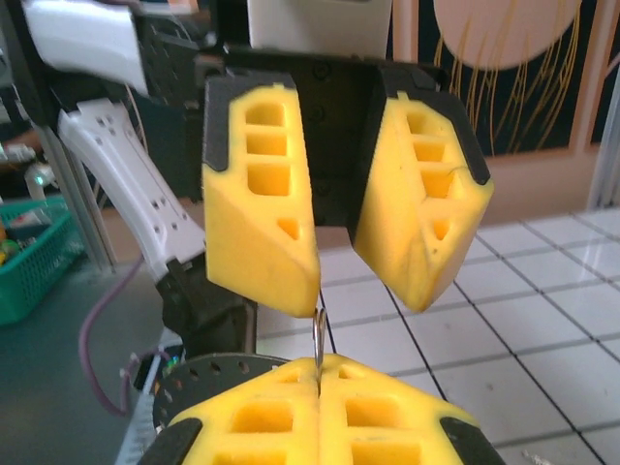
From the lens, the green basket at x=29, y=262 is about 23.4 inches away.
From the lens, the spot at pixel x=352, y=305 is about 21.7 inches away.
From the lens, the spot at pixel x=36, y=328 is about 22.8 inches away.
